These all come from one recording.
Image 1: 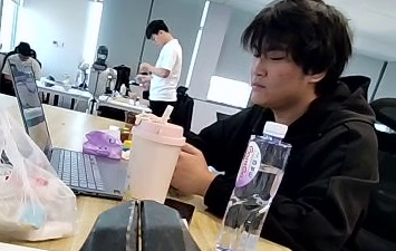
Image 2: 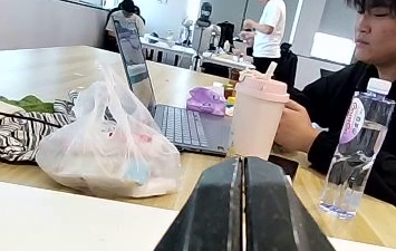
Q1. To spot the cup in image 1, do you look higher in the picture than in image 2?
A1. no

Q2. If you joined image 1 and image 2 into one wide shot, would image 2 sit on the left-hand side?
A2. yes

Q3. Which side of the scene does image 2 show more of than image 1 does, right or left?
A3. left

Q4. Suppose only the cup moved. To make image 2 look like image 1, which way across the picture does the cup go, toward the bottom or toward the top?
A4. toward the bottom

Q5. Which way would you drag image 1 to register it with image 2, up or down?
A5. up

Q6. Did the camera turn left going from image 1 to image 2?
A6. yes

